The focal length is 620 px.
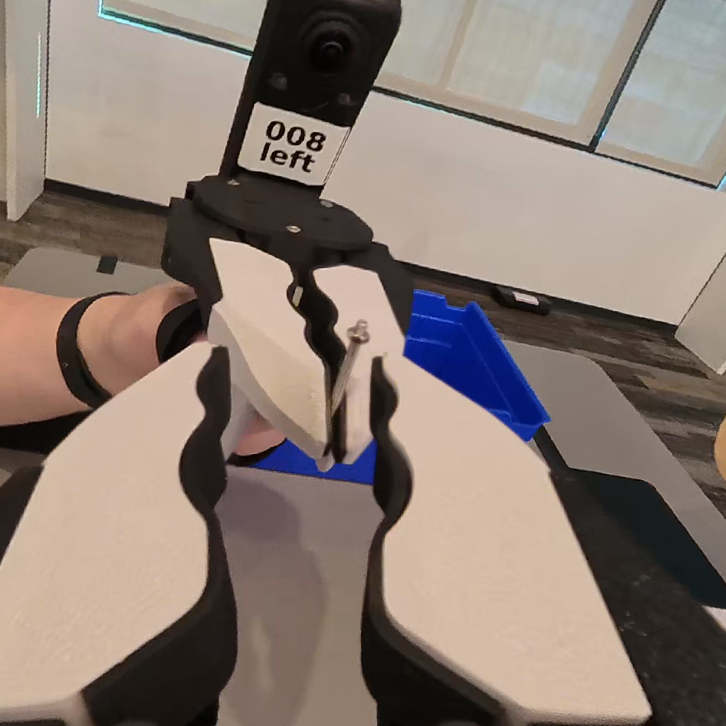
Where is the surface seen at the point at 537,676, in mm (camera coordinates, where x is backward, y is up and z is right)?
(-65, -33, 18)

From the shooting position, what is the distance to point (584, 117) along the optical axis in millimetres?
3093

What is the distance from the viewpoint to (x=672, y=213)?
3.326 metres

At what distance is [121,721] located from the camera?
5.9 centimetres

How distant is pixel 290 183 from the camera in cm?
27.0

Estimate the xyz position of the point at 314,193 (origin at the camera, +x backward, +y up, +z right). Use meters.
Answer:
(-0.272, 0.072, -0.024)

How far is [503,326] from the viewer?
303.5 cm

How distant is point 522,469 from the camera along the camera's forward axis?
9.5cm

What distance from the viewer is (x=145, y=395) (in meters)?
0.104

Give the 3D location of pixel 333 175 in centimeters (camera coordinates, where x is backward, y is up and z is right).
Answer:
(-292.7, 85.0, -16.4)

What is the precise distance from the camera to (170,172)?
280.7cm

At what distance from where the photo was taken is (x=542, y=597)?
7.4cm
